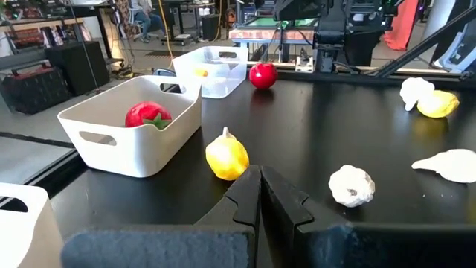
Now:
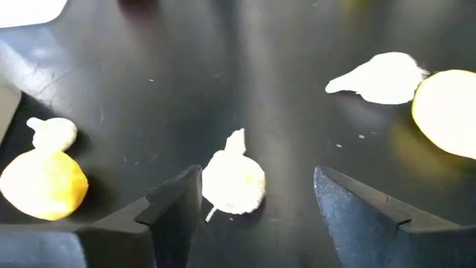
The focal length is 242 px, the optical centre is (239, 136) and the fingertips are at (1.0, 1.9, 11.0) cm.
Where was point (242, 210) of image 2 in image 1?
[359, 197]
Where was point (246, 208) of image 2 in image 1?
[362, 197]
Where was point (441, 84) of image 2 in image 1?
out of view
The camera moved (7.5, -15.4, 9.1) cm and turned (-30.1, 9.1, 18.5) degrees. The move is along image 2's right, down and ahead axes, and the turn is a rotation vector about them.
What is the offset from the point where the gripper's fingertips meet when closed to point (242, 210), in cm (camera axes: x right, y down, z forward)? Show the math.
In image 1: (359, 197)
Lens distortion: small
Without the rotation = (359, 197) rotated by (30.1, -9.1, -18.5) degrees = (310, 34)
Disparity in y = 34 - 210 = -176 px
Pixels from centre = 34 - 136 = -102 px
Depth = (focal length * move down - pixels from centre * move ahead) / disparity = (242 * (-15.4) - (-102) * 9.1) / (-176) = (-3726.8 - (-928.2)) / (-176) = -2798.6 / (-176) = 15.9 cm
Right of the camera = (x - centre x) * depth / focal length = (242 - 239) * 15.9 / 242 = 0.2 cm
Down from the camera = (y - centre y) * depth / focal length = (210 - 136) * 15.9 / 242 = 4.9 cm
From the fingertips = (right, down, depth) - fingertips = (0.2, 4.9, 15.9) - (1.0, 1.9, 11.0) = (-0.8, 3.0, 4.9) cm
Is that point where the fingertips would close? no
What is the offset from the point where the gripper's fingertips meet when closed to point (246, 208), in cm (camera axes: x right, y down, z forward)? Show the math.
In image 1: (362, 197)
Lens distortion: small
Without the rotation = (362, 197) rotated by (30.1, -9.1, -18.5) degrees = (313, 33)
Disparity in y = 33 - 208 = -175 px
Pixels from centre = 33 - 136 = -103 px
Depth = (focal length * move down - pixels from centre * move ahead) / disparity = (242 * (-15.4) - (-103) * 9.1) / (-175) = (-3726.8 - (-937.3)) / (-175) = -2789.5 / (-175) = 15.9 cm
Right of the camera = (x - centre x) * depth / focal length = (246 - 239) * 15.9 / 242 = 0.5 cm
Down from the camera = (y - centre y) * depth / focal length = (208 - 136) * 15.9 / 242 = 4.7 cm
From the fingertips = (right, down, depth) - fingertips = (0.5, 4.7, 15.9) - (1.0, 1.9, 11.0) = (-0.5, 2.8, 4.9) cm
Is that point where the fingertips would close? no
